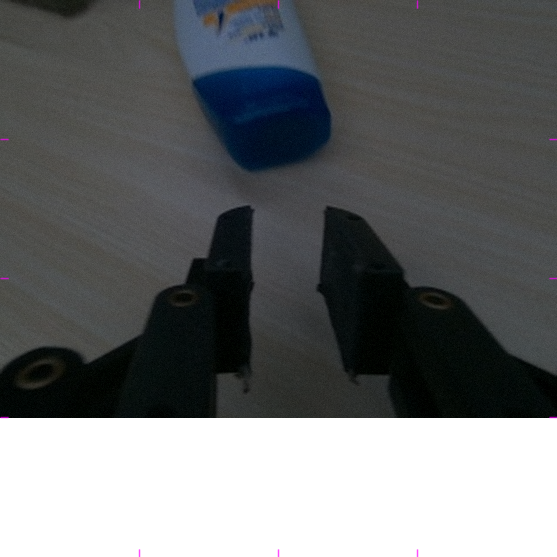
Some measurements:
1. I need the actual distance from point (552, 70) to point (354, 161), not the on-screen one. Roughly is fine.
My estimate is 11 centimetres.
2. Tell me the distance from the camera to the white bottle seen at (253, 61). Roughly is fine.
Its depth is about 15 centimetres.
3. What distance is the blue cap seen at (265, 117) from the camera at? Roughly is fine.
The camera is 14 centimetres from the blue cap seen at (265, 117).
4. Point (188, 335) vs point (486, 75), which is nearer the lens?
The nearer one is point (188, 335).
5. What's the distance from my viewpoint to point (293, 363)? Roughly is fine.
13 centimetres, roughly.
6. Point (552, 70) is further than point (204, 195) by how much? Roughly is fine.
The gap is 3 centimetres.
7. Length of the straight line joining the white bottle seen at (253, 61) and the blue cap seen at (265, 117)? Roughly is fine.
I'd say 3 centimetres.
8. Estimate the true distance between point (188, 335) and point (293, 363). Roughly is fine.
That's roughly 8 centimetres.
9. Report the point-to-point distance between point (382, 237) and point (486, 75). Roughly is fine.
It comes to 11 centimetres.
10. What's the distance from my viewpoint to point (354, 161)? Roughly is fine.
Approximately 17 centimetres.
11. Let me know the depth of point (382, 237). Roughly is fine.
It's roughly 15 centimetres from the lens.
